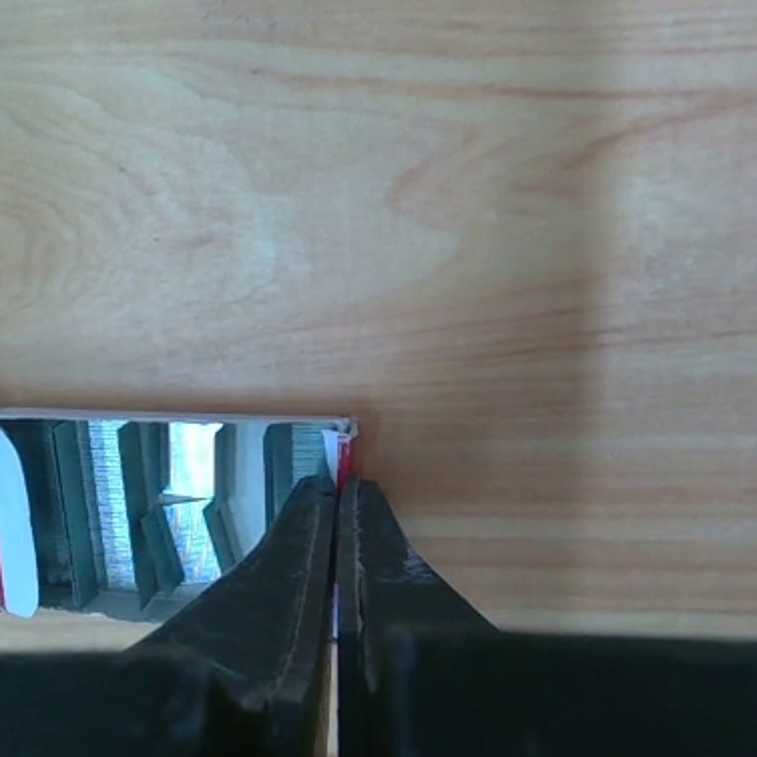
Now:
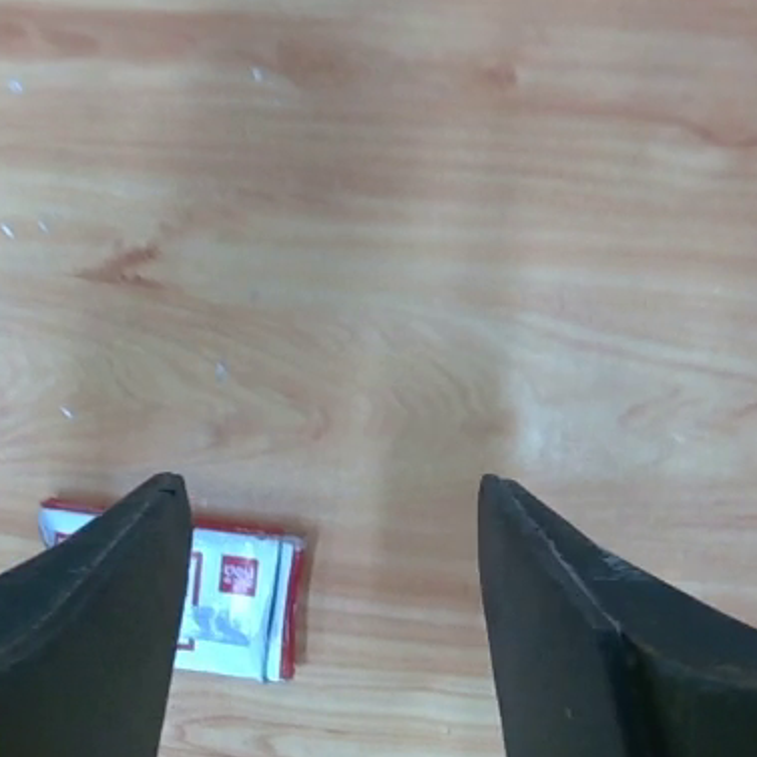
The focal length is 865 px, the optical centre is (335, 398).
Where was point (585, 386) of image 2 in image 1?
[325, 150]
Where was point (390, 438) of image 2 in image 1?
[60, 277]
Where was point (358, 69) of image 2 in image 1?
out of view
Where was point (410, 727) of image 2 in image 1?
hidden
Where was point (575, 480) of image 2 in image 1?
[334, 305]
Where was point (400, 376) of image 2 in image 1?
[52, 179]
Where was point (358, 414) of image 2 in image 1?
[9, 247]
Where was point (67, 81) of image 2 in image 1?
out of view
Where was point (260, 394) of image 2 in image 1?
out of view
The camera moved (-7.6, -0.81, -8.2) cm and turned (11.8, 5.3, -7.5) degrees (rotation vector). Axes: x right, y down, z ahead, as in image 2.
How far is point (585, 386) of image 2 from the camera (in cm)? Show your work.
Same point in image 1: (325, 150)
Lens distortion: small
Corrected for the turn = (325, 150) rotated by (-11.8, -5.3, 7.5) degrees = (266, 329)
Parallax in x = 266 - 585 = -319 px
Pixels from centre = 266 - 335 = -69 px
Depth = (focal length * move right - pixels from centre * move ahead) / parallax = (865 * (-7.6) - (-69) * (-8.2)) / (-319) = (-6574 - 565.8) / (-319) = -7139.8 / (-319) = 22.4 cm
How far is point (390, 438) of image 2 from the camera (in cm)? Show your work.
Same point in image 1: (60, 277)
Lens distortion: small
Corrected for the turn = (60, 277) rotated by (-11.8, -5.3, 7.5) degrees = (-20, 414)
Parallax in x = -20 - 390 = -410 px
Pixels from centre = -20 - 335 = -355 px
Depth = (focal length * move right - pixels from centre * move ahead) / parallax = (865 * (-7.6) - (-355) * (-8.2)) / (-410) = (-6574 - 2911) / (-410) = -9485 / (-410) = 23.1 cm
